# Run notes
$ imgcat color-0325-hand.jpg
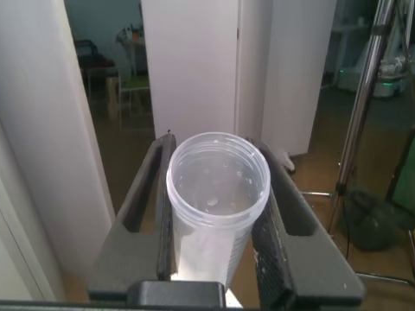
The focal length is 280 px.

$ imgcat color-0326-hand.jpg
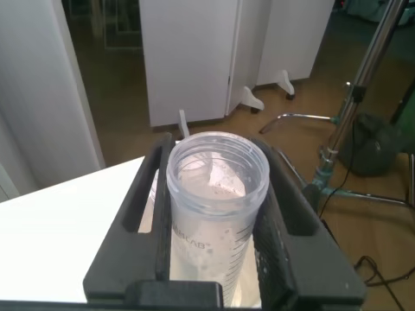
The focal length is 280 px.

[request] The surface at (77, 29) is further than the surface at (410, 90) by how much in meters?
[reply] 1.07 m.
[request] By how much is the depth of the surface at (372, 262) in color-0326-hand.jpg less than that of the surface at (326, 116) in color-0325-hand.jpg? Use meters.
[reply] 1.70 m.
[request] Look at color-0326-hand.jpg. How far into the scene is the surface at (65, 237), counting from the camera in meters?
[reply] 0.22 m.
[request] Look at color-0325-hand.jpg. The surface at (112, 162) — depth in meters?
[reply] 2.09 m.
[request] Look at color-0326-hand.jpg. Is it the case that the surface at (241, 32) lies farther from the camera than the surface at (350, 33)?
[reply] No.
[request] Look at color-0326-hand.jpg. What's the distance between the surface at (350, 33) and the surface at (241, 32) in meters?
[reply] 1.87 m.
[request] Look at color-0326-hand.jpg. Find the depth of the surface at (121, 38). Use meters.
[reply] 2.30 m.
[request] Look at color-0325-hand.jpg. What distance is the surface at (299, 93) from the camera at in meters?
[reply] 1.78 m.
